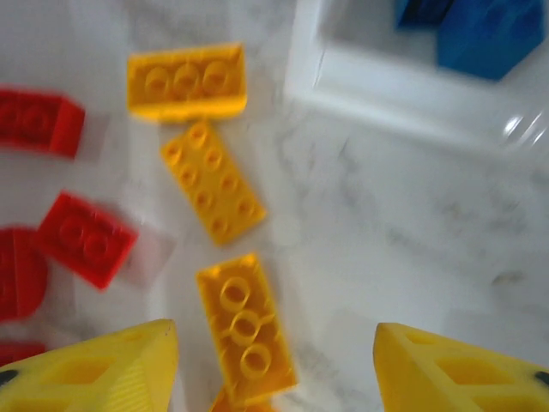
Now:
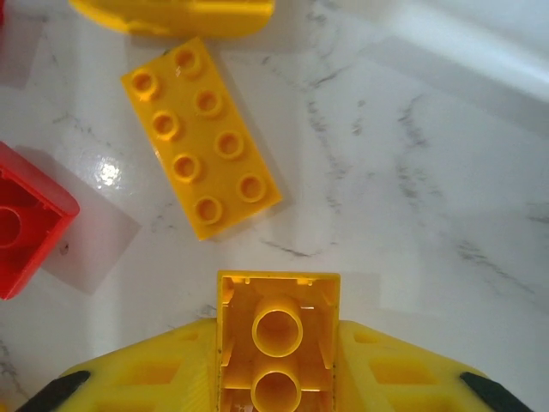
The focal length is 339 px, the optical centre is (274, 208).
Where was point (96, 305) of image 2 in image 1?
[152, 297]
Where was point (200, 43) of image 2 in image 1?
[206, 122]
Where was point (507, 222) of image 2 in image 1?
[418, 213]
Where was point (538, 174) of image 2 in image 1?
[434, 179]
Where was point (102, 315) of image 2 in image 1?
[156, 304]
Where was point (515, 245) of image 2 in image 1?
[426, 228]
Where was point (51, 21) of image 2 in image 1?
[112, 121]
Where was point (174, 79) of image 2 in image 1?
[191, 147]
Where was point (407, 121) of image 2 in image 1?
[342, 155]
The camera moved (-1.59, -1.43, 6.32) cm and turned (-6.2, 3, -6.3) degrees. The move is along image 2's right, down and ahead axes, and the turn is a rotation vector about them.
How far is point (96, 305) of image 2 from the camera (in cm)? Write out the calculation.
Match in image 1: (152, 297)
Lens distortion: small
Without the rotation = (152, 297) rotated by (6.2, -3, 6.3) degrees = (127, 245)
Shift in y = 245 − 305 = -60 px
Pixels from centre = 245 − 208 = 37 px
Depth = (focal length × move down − pixels from centre × move ahead) / shift = (339 × (-1.43) − 37 × 6.32) / (-60) = (-484.77 − 233.84) / (-60) = -718.61 / (-60) = 12.0 cm
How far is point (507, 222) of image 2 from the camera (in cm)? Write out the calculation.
Match in image 1: (418, 213)
Lens distortion: small
Without the rotation = (418, 213) rotated by (6.2, -3, 6.3) degrees = (398, 191)
Shift in x = 398 − 507 = -109 px
Pixels from centre = 398 − 274 = 124 px
Depth = (focal length × move right − pixels from centre × move ahead) / shift = (339 × (-1.59) − 124 × 6.32) / (-109) = (-539.01 − 783.68) / (-109) = -1322.69 / (-109) = 12.1 cm
